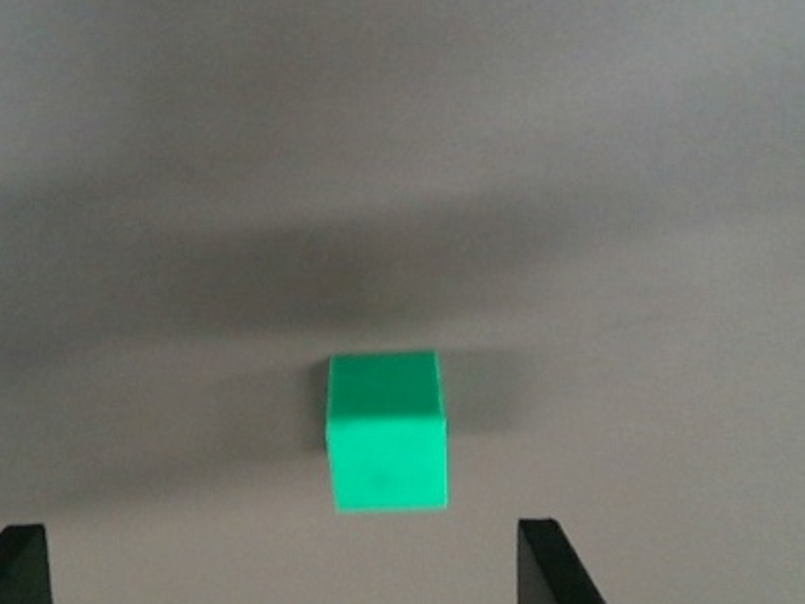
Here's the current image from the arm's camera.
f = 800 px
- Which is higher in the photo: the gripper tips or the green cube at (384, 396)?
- the green cube at (384, 396)
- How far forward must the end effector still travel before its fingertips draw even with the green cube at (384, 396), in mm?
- 77 mm
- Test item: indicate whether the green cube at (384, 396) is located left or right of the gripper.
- right
